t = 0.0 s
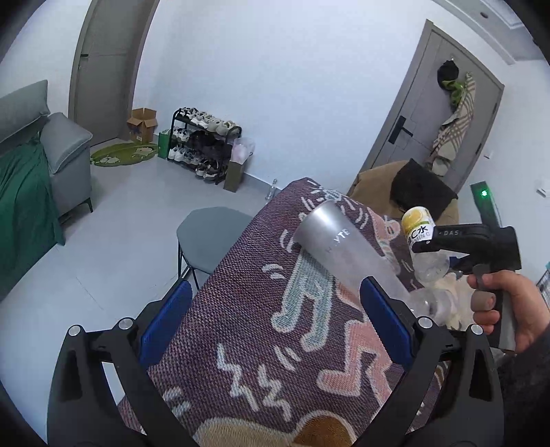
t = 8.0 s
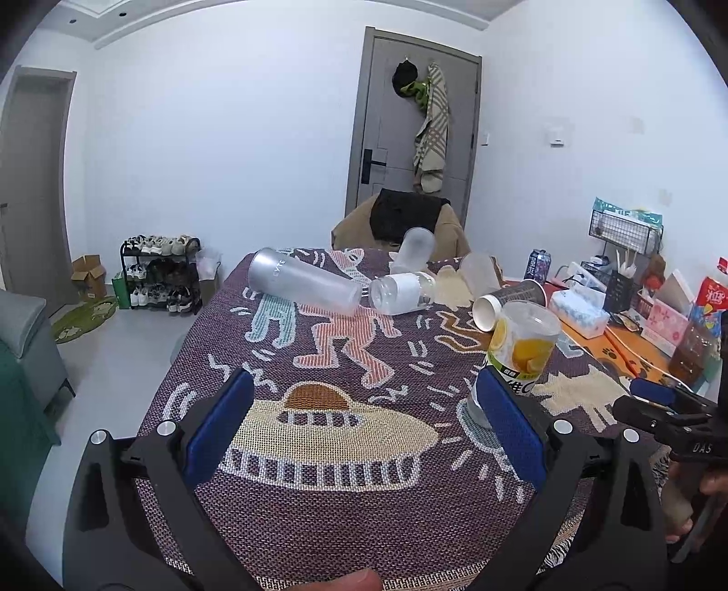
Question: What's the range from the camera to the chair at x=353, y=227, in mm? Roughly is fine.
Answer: 1214 millimetres

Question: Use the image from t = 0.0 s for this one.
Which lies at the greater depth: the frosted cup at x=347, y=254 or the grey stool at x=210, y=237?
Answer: the grey stool

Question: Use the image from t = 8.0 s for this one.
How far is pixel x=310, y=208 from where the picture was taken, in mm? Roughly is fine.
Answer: 1811 millimetres

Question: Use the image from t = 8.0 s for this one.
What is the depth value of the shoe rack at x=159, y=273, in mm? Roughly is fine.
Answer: 1580 millimetres

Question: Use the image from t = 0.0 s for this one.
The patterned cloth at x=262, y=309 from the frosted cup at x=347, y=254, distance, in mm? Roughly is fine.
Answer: 133 millimetres

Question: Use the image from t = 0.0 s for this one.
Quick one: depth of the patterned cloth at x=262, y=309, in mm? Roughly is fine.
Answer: 217 millimetres

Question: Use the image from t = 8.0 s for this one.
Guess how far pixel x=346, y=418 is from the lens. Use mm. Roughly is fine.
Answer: 262 millimetres

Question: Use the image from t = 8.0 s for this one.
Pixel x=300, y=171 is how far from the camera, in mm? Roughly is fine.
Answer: 1694 millimetres

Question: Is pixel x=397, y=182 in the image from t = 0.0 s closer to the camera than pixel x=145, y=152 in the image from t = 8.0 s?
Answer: yes

